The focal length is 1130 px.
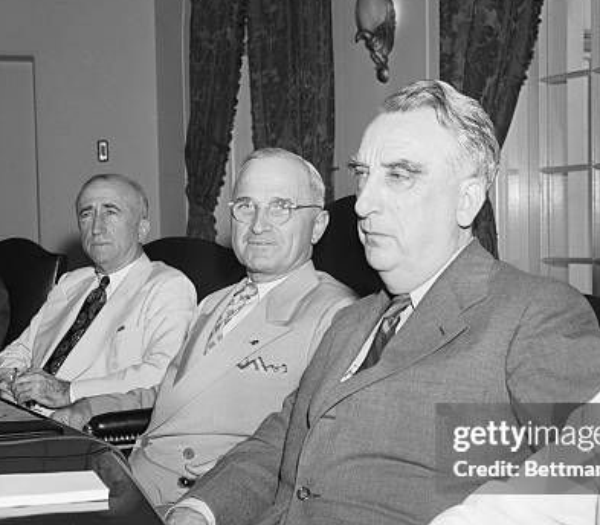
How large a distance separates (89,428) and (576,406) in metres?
1.53

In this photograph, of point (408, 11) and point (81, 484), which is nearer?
point (81, 484)

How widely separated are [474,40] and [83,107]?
4.02 meters

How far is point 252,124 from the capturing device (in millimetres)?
6308

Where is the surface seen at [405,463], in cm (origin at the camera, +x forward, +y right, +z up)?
(186, 17, -33)

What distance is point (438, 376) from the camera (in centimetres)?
186

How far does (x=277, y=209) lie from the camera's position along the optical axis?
116 inches

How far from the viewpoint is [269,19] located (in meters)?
6.14

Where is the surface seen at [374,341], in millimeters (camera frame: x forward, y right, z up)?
(2085, 138, -145)

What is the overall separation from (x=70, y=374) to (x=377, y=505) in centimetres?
198

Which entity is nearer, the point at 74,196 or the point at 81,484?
the point at 81,484

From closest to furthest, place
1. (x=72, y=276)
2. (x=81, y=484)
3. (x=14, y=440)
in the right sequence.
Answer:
(x=81, y=484)
(x=14, y=440)
(x=72, y=276)

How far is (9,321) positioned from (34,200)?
3335 millimetres

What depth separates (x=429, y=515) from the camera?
1845 millimetres

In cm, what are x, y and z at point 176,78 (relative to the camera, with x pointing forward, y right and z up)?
(749, -80, 120)

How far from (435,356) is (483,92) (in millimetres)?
2486

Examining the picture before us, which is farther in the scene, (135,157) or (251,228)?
(135,157)

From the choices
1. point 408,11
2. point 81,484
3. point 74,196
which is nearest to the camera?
point 81,484

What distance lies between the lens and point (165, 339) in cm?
343

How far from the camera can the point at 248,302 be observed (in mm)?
2968

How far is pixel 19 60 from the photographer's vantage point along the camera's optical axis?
7683mm

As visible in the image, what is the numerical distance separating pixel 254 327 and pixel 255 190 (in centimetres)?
39

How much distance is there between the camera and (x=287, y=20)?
19.5 feet
